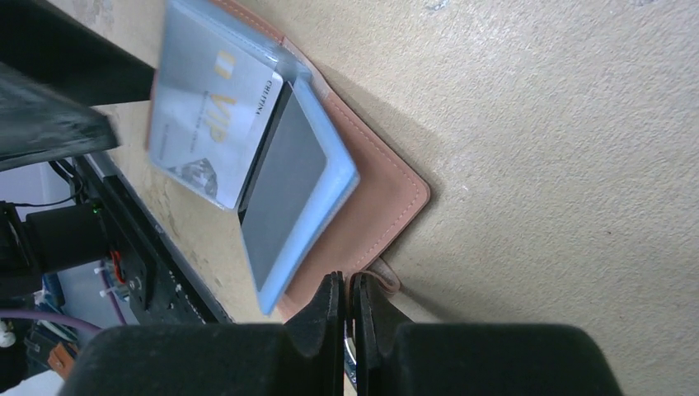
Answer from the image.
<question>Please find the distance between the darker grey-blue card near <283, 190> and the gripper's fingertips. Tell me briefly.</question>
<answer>My estimate: 5.2 centimetres.</answer>
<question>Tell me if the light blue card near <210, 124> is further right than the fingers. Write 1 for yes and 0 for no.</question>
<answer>0</answer>
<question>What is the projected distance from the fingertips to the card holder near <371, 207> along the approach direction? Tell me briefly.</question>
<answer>Around 2.4 centimetres forward.</answer>
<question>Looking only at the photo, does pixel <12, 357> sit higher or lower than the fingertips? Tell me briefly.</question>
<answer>Pixel <12, 357> is lower in the photo.</answer>
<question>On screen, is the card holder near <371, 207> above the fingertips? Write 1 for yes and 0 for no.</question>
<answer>1.</answer>
